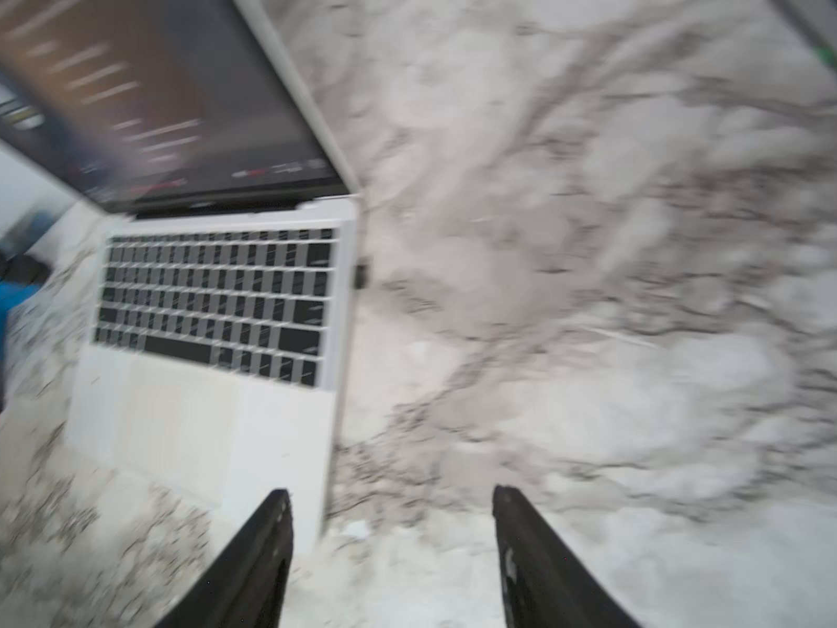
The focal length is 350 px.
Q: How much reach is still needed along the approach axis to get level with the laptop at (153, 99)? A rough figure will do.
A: 17 centimeters.
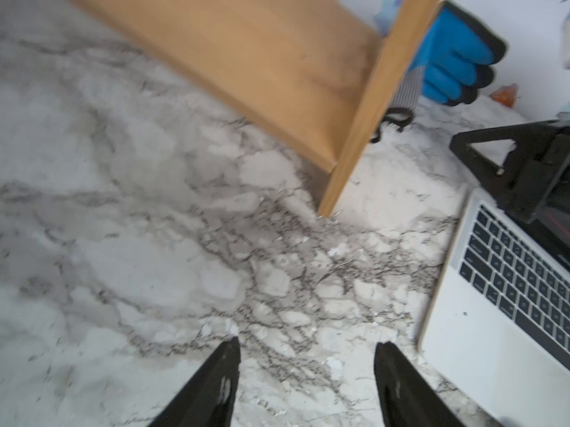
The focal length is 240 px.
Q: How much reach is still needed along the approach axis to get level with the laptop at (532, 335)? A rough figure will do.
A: 12 centimeters.
